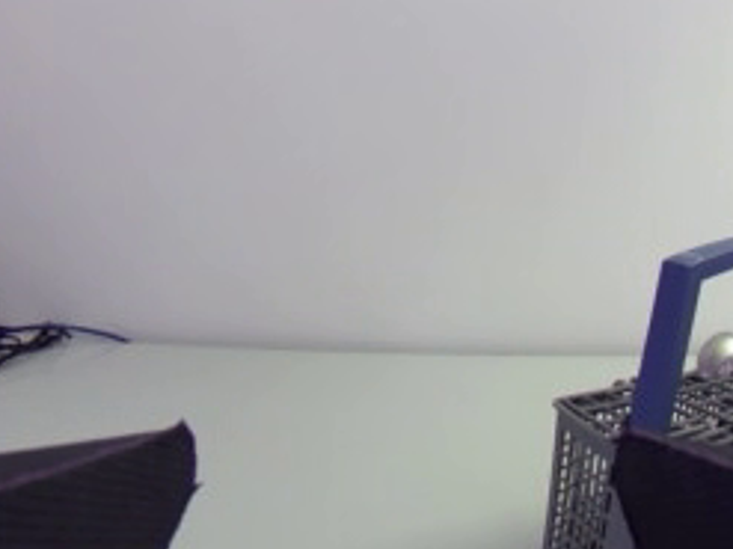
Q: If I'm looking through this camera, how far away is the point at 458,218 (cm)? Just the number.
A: 77.3
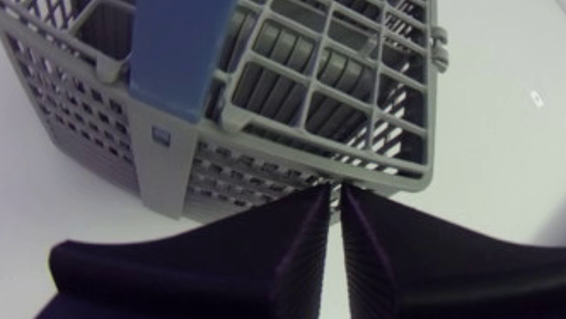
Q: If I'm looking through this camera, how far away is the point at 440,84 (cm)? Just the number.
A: 29.7
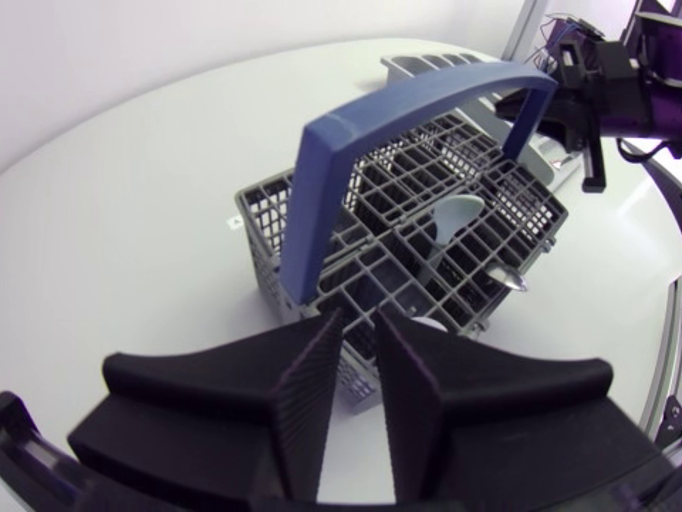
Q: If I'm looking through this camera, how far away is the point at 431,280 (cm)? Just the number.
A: 17.0
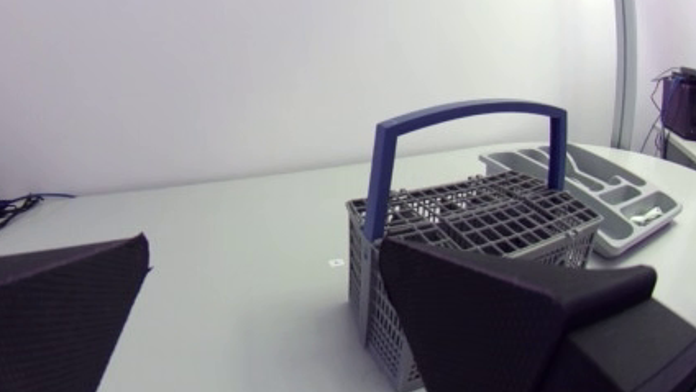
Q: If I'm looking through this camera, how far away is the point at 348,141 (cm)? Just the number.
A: 83.6
